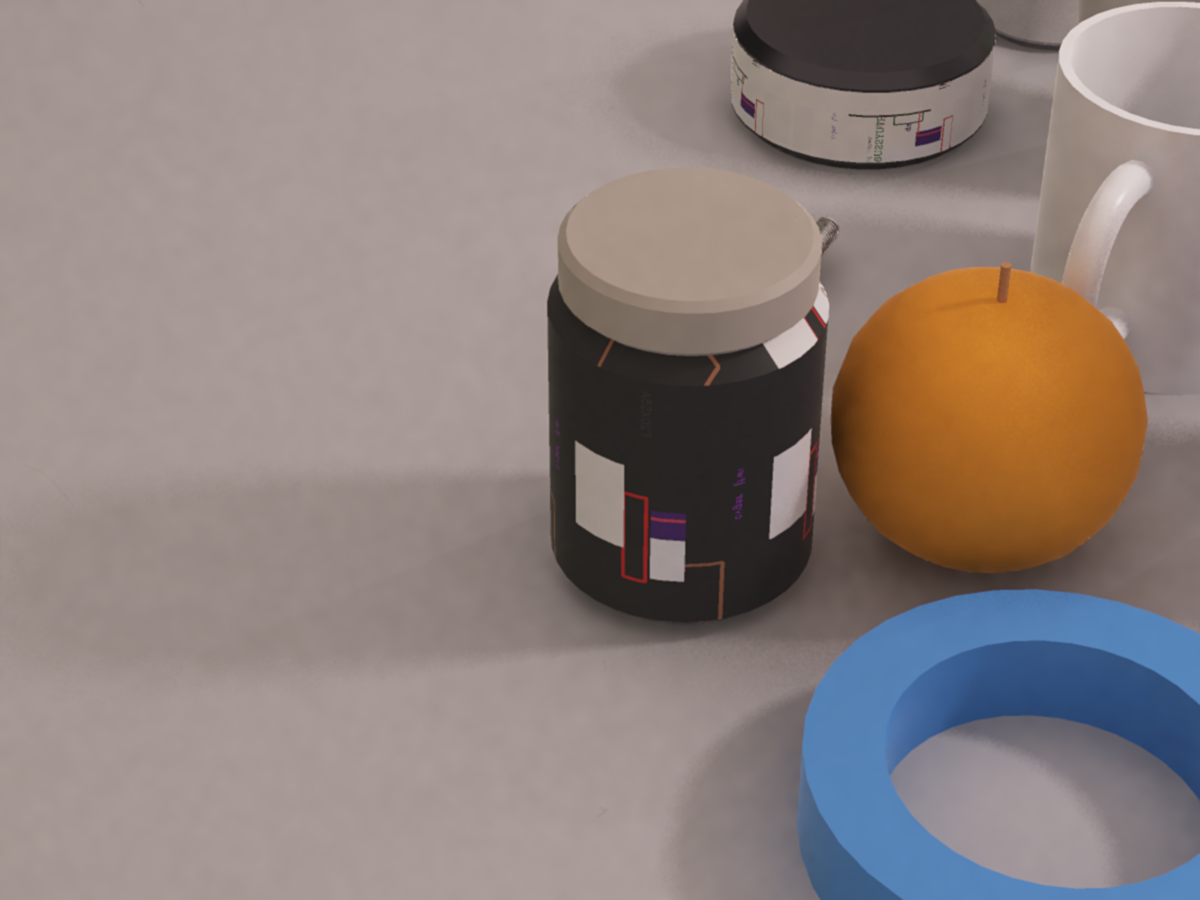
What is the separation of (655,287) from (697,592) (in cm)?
8.3

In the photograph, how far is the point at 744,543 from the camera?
575 millimetres

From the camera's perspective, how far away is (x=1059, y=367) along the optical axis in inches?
22.32

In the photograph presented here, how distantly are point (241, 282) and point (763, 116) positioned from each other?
178mm

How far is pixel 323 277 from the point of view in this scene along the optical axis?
71.7 centimetres

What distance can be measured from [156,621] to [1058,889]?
233mm

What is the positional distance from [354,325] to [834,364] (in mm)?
140

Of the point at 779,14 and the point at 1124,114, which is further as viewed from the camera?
the point at 779,14

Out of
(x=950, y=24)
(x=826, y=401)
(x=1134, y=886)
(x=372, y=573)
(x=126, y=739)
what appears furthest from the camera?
(x=950, y=24)

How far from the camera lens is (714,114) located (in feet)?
2.607

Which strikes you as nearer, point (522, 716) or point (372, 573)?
point (522, 716)

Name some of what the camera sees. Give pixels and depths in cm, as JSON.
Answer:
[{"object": "can", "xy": [862, 77], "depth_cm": 74.5}, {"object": "jar", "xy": [685, 393], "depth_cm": 54.3}]

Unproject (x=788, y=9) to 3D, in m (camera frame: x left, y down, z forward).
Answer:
(-0.061, -0.143, 0.778)

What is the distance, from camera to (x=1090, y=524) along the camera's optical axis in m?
0.582

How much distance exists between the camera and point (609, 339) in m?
0.548

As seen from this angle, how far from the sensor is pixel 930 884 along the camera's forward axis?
495 millimetres

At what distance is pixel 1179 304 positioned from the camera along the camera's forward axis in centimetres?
65.2

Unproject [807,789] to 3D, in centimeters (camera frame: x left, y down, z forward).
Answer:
(-4.5, 7.4, 51.9)
